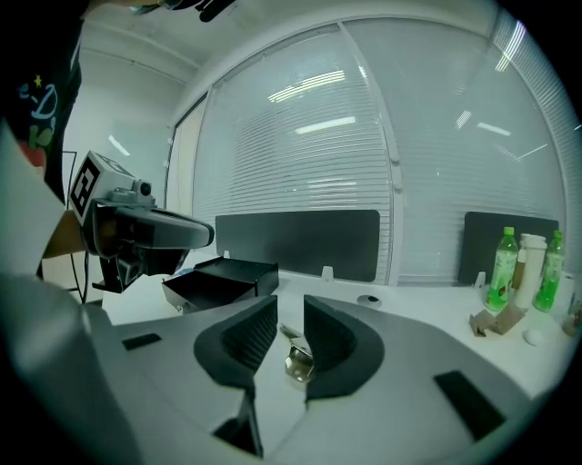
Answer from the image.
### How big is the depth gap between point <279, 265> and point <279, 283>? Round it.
Around 10 centimeters

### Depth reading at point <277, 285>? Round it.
Around 44 centimeters

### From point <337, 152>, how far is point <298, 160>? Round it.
Around 16 centimeters

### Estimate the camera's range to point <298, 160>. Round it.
Around 54 centimeters

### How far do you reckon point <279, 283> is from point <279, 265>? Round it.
Around 11 centimeters

